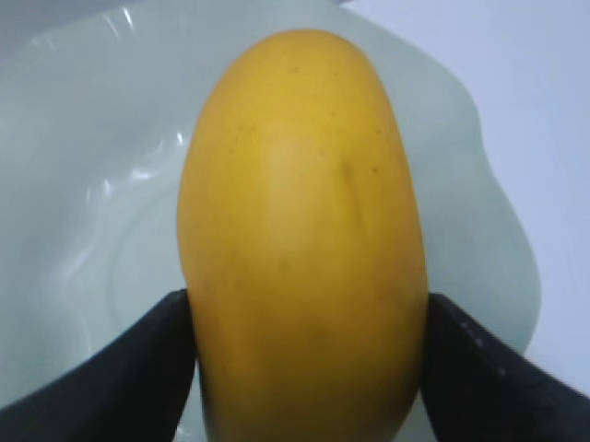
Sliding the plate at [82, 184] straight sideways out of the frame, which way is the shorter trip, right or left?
Left.
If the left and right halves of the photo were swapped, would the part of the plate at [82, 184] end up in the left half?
No.
